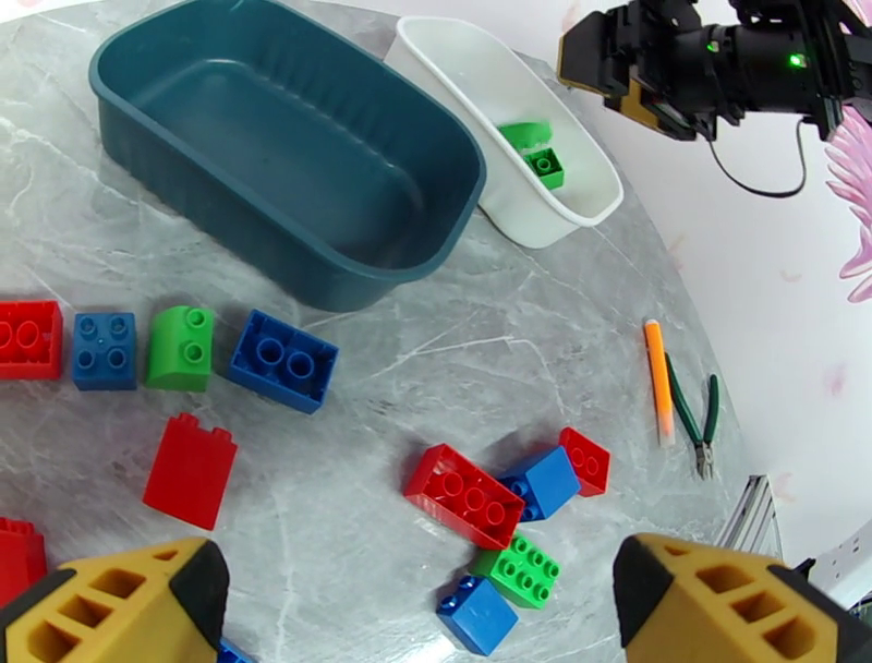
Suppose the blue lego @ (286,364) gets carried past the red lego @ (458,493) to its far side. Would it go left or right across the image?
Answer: right
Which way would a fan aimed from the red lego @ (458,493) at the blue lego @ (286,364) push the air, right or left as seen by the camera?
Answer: left
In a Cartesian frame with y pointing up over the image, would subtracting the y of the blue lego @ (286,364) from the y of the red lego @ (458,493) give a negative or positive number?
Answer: negative
